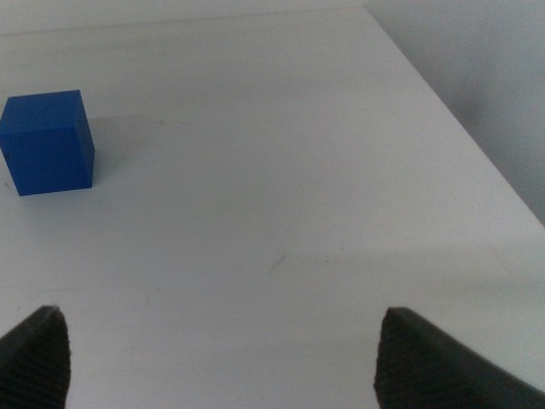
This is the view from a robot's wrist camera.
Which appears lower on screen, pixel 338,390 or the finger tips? Pixel 338,390 is lower in the image.
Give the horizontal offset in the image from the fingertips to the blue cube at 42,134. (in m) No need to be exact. Should be 0.11 m to the left.
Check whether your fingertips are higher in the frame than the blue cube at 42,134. No.
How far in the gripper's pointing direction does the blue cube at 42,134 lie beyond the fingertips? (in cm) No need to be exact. 23 cm.
